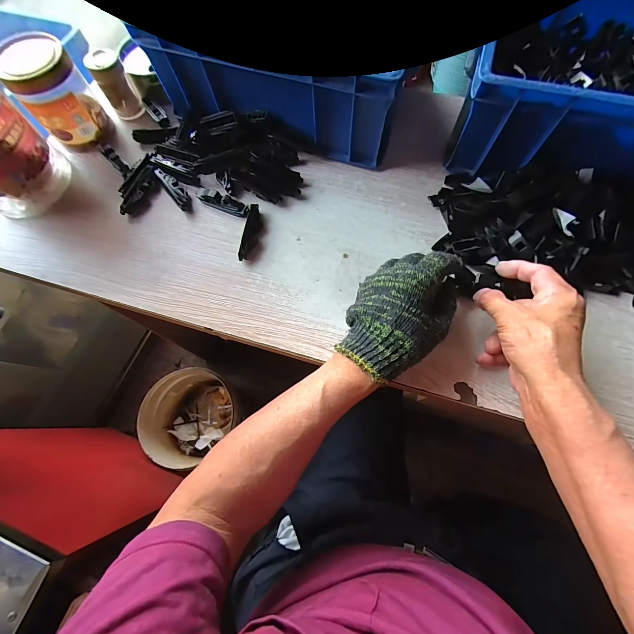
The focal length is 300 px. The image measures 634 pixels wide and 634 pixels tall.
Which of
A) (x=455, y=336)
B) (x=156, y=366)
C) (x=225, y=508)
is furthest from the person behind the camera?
(x=156, y=366)

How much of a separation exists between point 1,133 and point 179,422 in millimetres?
793

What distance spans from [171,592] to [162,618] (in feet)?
0.05

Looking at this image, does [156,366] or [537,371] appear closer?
[537,371]

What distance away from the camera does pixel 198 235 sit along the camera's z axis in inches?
15.96

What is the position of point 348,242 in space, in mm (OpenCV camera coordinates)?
(41, -98, 397)

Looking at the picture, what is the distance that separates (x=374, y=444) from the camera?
19.12 inches

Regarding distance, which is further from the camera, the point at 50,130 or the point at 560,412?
the point at 50,130

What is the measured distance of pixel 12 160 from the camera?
37.0cm

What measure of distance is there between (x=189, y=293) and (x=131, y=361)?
87.6cm

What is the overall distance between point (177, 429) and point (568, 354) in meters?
0.98

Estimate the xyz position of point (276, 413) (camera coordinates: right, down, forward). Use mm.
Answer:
(-40, 95, 299)

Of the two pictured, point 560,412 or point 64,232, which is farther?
point 64,232

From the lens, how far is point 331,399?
28.6 cm

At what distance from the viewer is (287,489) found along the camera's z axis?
12.23 inches

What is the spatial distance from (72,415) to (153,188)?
3.460 ft

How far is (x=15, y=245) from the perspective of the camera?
42.1 cm

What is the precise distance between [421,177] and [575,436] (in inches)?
13.80

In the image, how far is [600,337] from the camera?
34.2 centimetres

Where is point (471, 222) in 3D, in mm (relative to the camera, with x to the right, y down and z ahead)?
(195, -120, 383)

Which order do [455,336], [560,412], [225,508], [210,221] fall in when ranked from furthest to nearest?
[210,221] > [455,336] > [225,508] > [560,412]

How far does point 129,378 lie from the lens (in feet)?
3.48

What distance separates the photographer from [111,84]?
1.430 feet
